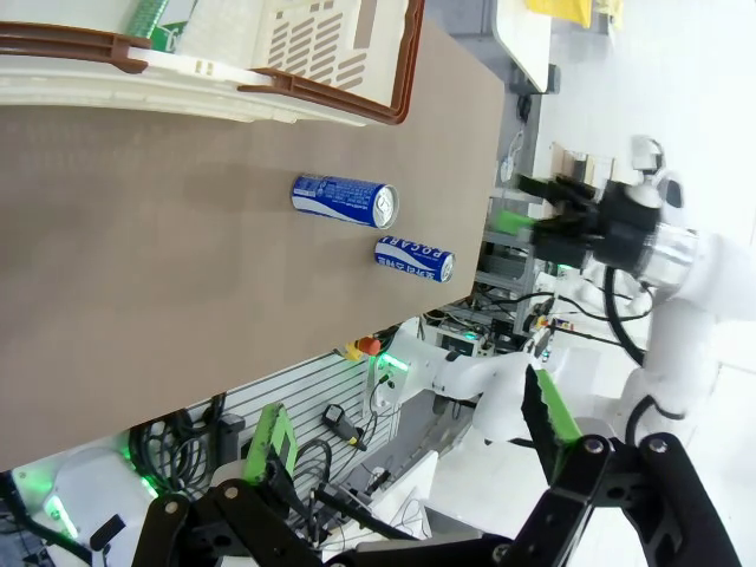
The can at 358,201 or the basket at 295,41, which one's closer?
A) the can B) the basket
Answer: B) the basket
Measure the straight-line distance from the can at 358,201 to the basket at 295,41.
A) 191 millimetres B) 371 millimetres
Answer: A) 191 millimetres
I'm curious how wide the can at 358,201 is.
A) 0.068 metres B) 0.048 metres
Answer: B) 0.048 metres
